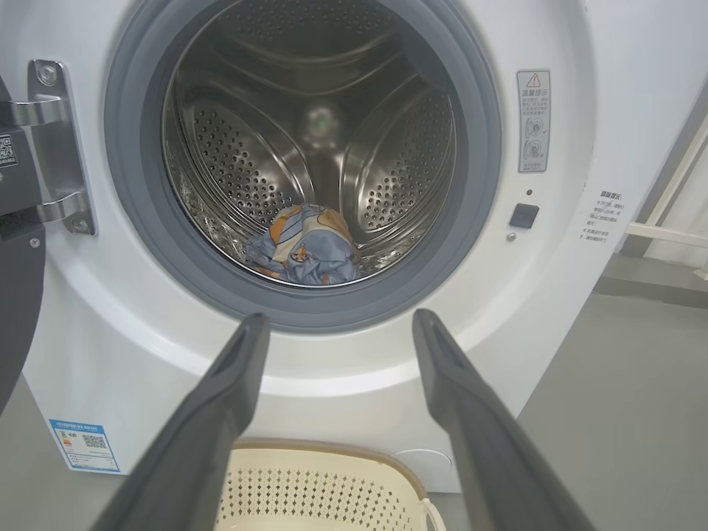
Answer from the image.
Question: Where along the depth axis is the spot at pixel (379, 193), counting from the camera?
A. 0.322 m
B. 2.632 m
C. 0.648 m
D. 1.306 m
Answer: C

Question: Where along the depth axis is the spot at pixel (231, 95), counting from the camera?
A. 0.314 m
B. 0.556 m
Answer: B

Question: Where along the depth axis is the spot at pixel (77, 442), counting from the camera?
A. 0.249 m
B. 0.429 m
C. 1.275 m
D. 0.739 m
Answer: B

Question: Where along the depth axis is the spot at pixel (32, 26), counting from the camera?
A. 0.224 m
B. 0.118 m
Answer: A

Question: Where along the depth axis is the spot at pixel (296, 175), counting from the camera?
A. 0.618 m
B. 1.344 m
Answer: A

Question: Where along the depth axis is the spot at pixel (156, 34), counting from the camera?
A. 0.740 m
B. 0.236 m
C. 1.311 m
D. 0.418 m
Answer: B

